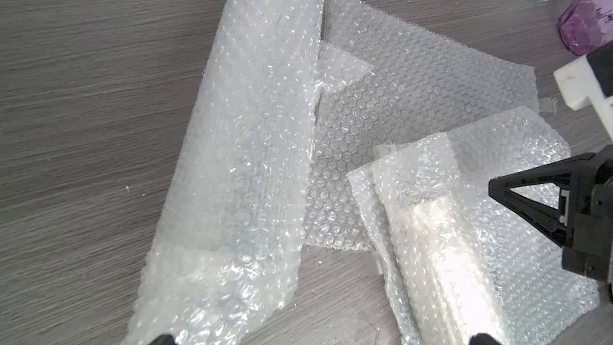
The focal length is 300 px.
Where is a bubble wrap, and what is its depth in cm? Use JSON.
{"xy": [224, 257], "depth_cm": 16.5}
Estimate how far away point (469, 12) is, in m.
0.398
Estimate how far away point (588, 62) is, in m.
0.197
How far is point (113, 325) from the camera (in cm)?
21.8
